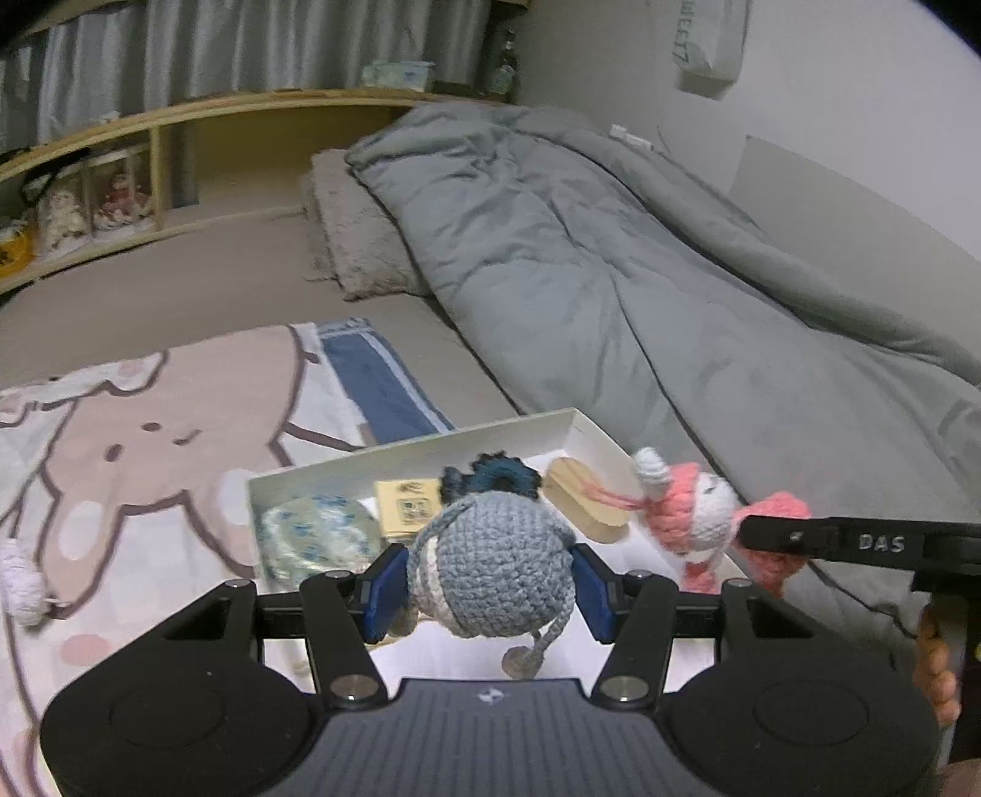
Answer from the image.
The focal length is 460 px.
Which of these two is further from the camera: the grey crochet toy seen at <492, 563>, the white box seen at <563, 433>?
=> The white box.
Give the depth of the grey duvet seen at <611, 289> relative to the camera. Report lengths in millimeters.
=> 515 millimeters.
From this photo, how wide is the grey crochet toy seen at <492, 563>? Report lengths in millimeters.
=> 52 millimeters.
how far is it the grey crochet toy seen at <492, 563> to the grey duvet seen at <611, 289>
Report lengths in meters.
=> 0.471 meters.
